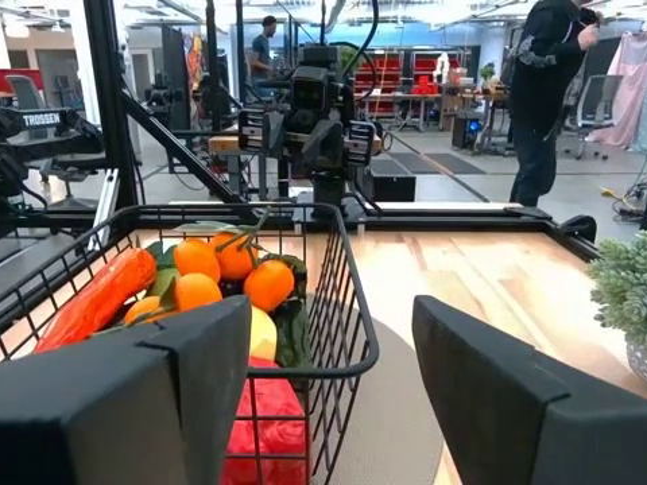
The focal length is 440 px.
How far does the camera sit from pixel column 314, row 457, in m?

approximately 0.283 m

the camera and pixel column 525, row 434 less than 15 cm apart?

yes

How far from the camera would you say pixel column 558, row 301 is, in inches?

approximately 21.1 in

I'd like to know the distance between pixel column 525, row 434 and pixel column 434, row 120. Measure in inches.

approximately 218.4 in

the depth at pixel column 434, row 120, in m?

approximately 5.268 m

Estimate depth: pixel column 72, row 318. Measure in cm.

approximately 29.2 cm

